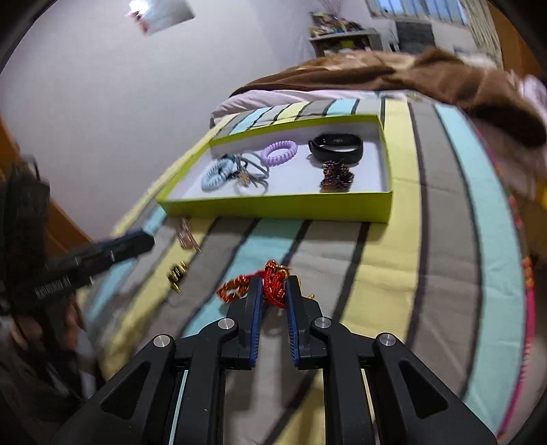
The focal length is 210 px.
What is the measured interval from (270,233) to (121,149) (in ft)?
4.136

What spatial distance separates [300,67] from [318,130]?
83.4 centimetres

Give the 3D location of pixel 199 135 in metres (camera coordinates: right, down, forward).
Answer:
(-0.508, -0.657, 1.302)

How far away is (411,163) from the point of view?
0.184 meters

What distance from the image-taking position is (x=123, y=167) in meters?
0.994

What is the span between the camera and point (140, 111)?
934 millimetres

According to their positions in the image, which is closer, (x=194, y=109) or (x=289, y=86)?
(x=289, y=86)

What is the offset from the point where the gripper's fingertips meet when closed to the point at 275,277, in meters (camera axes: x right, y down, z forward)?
(0.001, -0.006, 0.006)

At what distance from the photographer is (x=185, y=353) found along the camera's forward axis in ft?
0.213

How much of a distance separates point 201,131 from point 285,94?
36.59 inches

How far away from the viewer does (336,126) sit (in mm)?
241

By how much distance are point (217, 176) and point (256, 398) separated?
0.894ft

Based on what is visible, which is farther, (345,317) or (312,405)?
(345,317)

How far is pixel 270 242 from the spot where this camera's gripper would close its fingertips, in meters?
0.061

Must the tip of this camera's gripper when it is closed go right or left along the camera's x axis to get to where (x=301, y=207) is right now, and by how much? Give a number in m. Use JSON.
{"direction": "right", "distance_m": 0.023}

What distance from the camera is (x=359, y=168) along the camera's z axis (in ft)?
0.668

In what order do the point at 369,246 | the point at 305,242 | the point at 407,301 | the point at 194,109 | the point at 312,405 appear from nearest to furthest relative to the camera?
the point at 312,405 < the point at 407,301 < the point at 369,246 < the point at 305,242 < the point at 194,109

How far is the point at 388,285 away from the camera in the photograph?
0.123 meters

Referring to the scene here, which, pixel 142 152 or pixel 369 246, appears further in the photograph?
pixel 142 152

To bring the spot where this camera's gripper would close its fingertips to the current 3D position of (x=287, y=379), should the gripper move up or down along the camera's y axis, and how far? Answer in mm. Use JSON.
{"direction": "down", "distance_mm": 56}

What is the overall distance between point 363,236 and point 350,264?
27mm

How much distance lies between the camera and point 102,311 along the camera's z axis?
0.201 meters

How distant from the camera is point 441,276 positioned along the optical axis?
0.108 metres

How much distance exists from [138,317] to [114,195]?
1204 mm

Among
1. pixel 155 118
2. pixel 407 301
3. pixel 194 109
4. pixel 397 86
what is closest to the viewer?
pixel 407 301

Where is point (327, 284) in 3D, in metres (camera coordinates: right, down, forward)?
(0.039, 0.038, 0.141)

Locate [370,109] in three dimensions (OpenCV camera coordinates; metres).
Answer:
(0.168, -0.207, 0.289)
